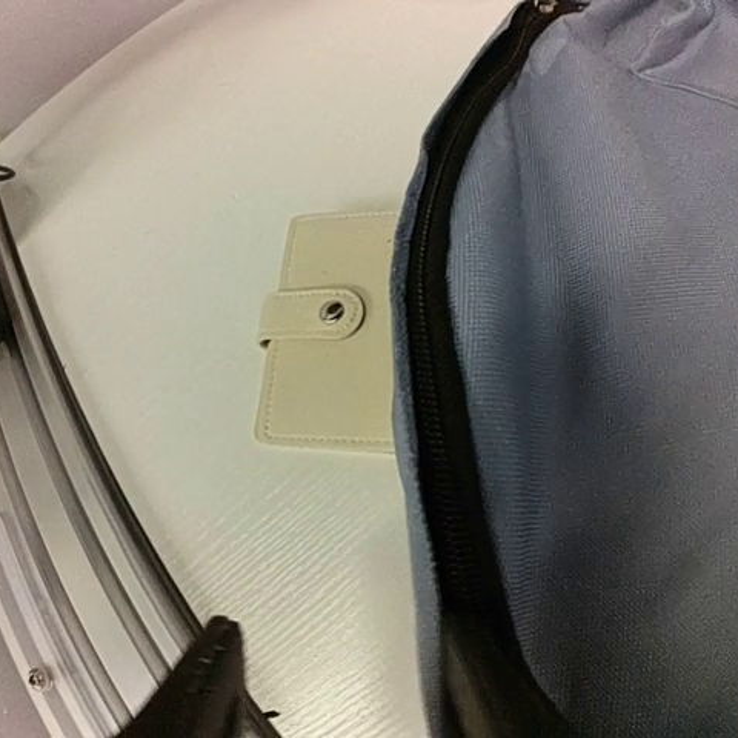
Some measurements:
Question: With respect to the gripper, is the cream wallet located on the left or on the right?
Answer: left

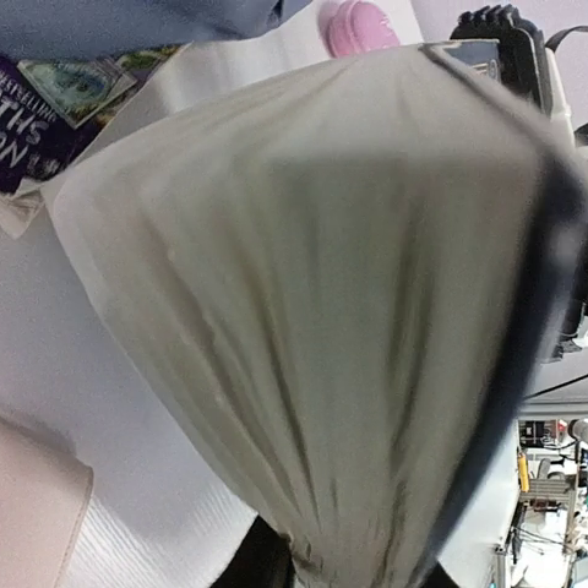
Question: With respect to the gripper, is the purple paperback seen at (12, 129) located on the left or on the right?
Answer: left

